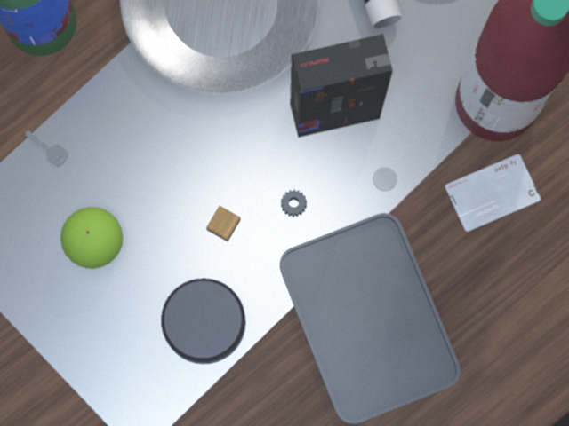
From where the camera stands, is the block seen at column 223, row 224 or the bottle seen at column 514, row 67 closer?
The bottle is closer to the camera.
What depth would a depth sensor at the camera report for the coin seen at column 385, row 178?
4.9 ft, roughly.
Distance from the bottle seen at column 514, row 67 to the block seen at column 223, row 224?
The distance is about 1.2 ft.
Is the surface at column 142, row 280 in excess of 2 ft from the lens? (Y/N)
Y
